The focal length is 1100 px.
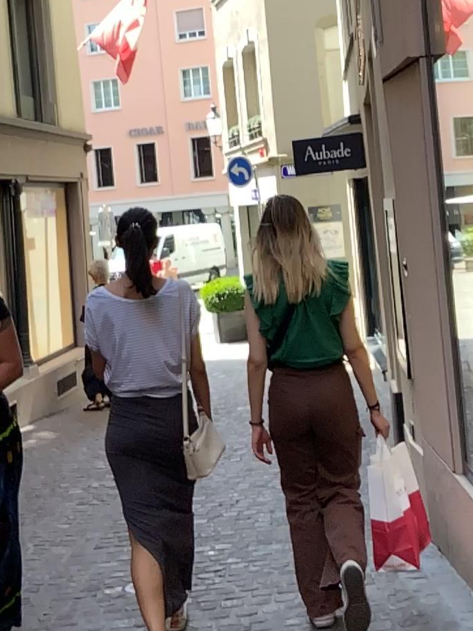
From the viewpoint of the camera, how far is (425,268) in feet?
15.1

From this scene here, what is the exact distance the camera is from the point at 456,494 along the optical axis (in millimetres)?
4560

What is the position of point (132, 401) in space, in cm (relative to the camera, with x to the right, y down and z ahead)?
(-37, 31, 403)

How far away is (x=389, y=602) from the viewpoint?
168 inches

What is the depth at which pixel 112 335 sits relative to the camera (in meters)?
4.03

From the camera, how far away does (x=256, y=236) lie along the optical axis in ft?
13.6

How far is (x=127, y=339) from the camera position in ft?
13.1

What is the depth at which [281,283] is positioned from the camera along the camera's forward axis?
4.07m

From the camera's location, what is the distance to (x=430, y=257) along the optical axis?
4573mm

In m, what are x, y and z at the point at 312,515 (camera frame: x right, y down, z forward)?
(0.29, 0.75, 4.29)

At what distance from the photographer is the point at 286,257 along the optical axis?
406 centimetres
